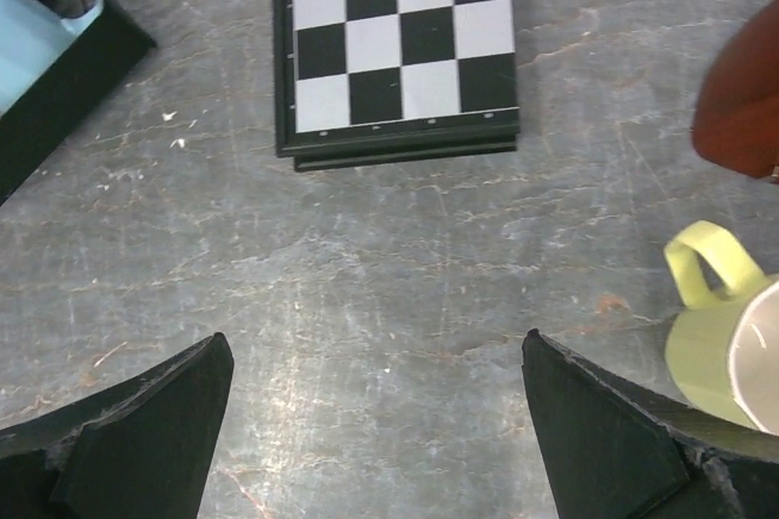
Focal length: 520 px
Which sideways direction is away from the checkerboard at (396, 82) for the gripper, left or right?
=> left
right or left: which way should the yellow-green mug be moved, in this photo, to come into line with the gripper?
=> left
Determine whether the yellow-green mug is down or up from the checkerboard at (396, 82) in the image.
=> down
